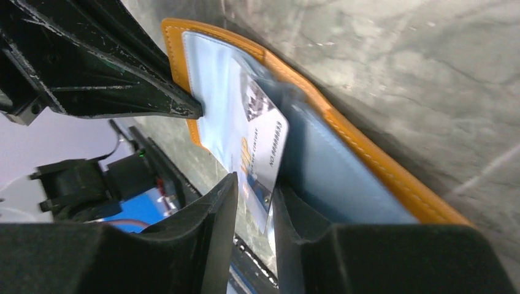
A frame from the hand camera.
Q1. How far are the tips of the gripper jaws from the white credit card? No need to be exact.
A1. 0.04 m

Q2. In this wrist-cam shot, is the card holder at <405, 192> right of the fingers? Write 1 for yes and 0 for no.
A2. 1

Q3. How far away from the viewer does the card holder at <405, 192> sit? No need to be exact.
A3. 0.08 m

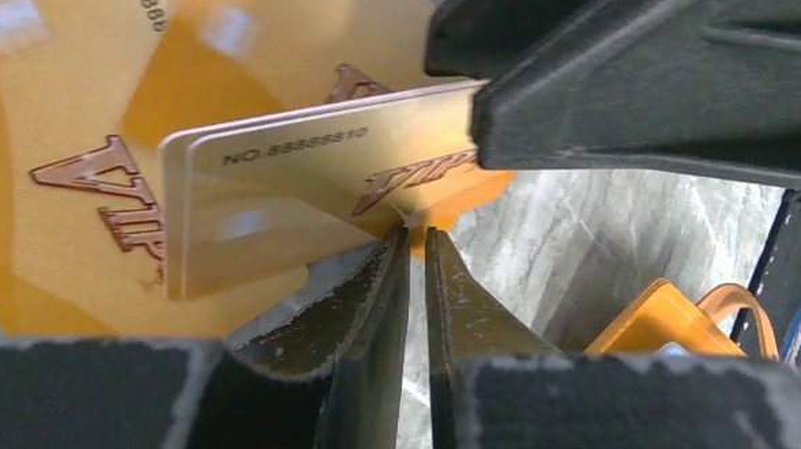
Q4. How far are the tips of the gripper jaws from the card at <14, 21>? No need to be exact.
A4. 0.09 m

